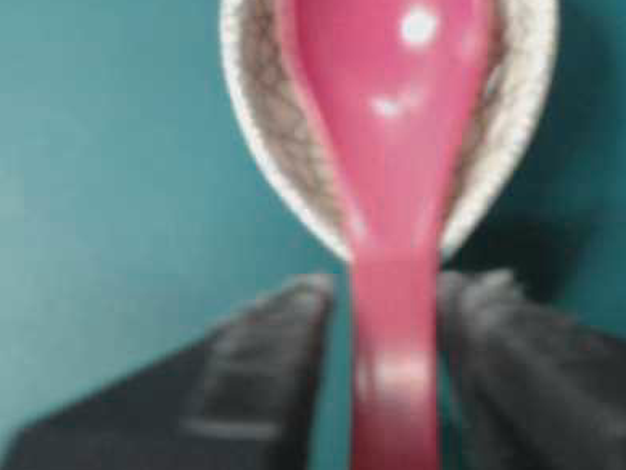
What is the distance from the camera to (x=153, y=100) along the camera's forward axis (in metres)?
0.23

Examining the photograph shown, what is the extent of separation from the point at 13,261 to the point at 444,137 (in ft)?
0.31

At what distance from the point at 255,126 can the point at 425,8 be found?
0.131 feet

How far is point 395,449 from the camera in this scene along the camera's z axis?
0.17m

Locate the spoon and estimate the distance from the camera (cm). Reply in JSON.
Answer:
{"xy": [393, 184], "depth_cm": 19.0}

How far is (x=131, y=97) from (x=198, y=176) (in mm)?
26

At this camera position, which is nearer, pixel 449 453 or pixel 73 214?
pixel 449 453

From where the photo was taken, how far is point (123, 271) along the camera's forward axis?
21.5 centimetres

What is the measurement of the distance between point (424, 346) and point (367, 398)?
0.01 meters

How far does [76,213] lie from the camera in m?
0.22

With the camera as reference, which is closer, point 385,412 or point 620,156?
point 385,412

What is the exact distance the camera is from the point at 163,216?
8.64 inches

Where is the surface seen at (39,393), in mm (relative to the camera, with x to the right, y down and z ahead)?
(-54, 32, 207)

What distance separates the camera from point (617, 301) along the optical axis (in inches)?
7.93

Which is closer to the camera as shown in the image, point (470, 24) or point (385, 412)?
point (385, 412)

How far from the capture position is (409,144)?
0.634ft

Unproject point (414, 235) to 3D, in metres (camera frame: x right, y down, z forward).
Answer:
(0.018, 0.000, 0.185)

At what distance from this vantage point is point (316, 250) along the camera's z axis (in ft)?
0.70
